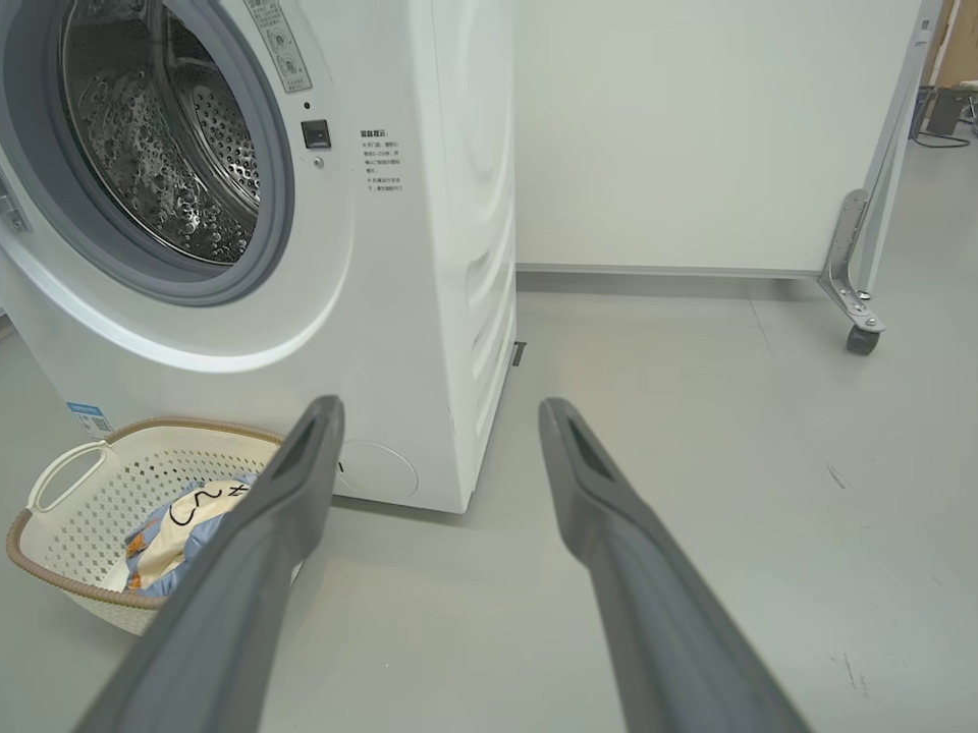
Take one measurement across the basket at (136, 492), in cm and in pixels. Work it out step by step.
True span: about 23.0 cm
Endpoints: (64, 591), (190, 420)
Span in the image = sqrt((190 - 64)^2 + (591 - 420)^2) = 212 px
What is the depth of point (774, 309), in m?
0.94
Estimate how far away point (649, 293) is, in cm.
104.5
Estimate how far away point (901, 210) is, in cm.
126.6
